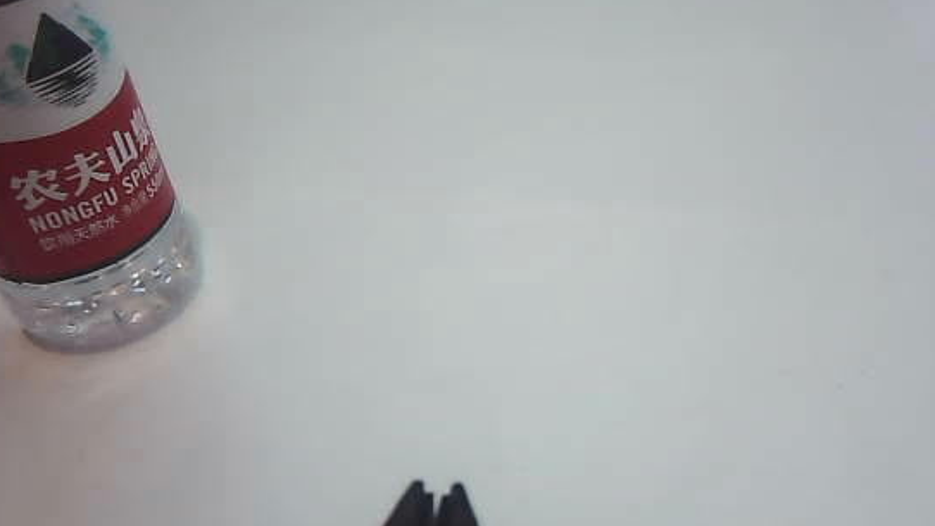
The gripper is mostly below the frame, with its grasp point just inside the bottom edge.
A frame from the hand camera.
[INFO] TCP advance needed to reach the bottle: 13.9 cm
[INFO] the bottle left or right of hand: left
